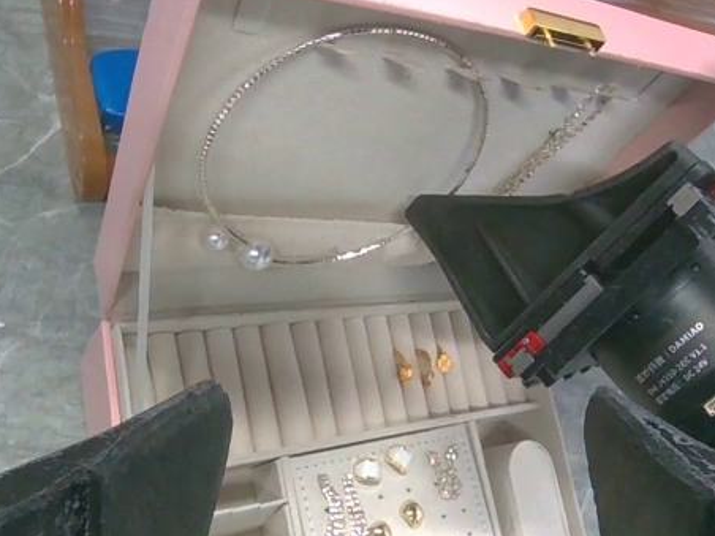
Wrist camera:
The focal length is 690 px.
Question: When the pearl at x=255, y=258 is pulled away from the gold clasp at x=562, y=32, which side of the pearl goes last, right or left?
Answer: Right.

Question: After rotating the frame by 180°, which direction from the pearl, right or left, would you look to find the gold clasp?
Answer: Left.

Question: If you pan a magnifier downward starting at the photo's top edge, which of the pearl or the gold clasp does it pass over first?
Answer: The gold clasp.

